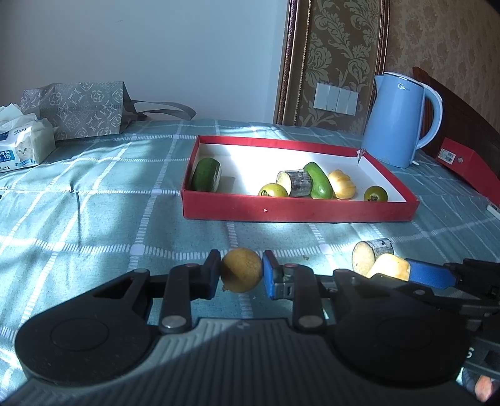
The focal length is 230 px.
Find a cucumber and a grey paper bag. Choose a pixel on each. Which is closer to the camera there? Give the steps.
Cucumber: at (206, 179), depth ≈ 25.9 cm
Grey paper bag: at (78, 109), depth ≈ 38.9 cm
Compare the depths: 25.9 < 38.9
Closer: cucumber
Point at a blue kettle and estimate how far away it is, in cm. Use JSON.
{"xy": [403, 120], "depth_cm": 44.5}
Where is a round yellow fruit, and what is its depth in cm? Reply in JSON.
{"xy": [241, 274], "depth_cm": 12.8}
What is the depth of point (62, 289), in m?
0.135
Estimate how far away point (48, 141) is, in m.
0.334
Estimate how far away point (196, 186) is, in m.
0.249
